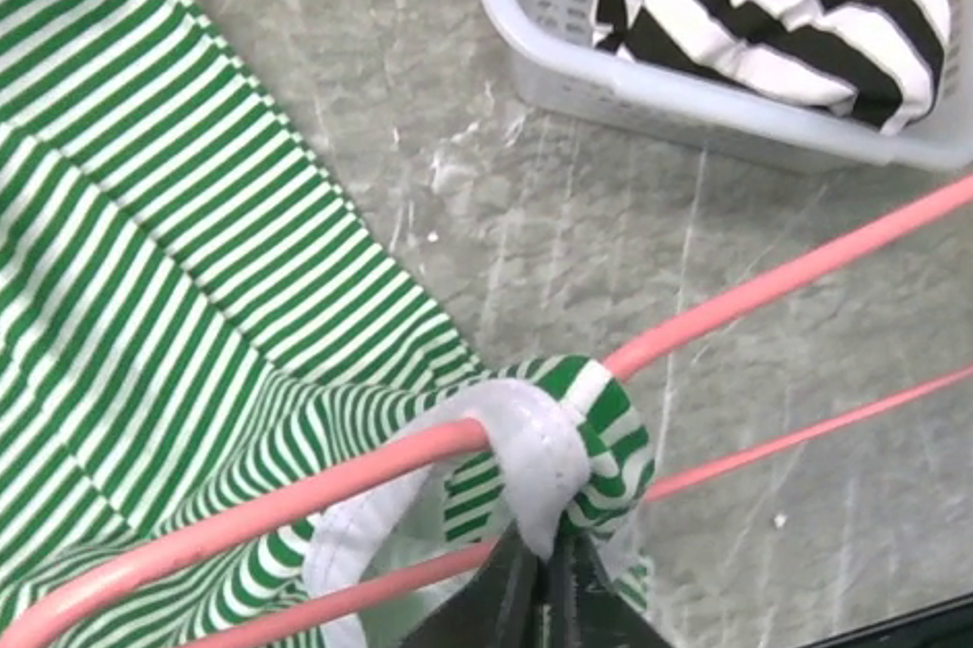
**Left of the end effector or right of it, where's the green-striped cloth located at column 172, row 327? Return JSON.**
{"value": "left"}

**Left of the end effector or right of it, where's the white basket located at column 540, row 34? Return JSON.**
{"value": "left"}

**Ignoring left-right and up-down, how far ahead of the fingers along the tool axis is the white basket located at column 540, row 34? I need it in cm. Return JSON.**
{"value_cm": 25.6}

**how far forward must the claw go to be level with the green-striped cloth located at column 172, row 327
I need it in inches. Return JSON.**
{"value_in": 6.9}

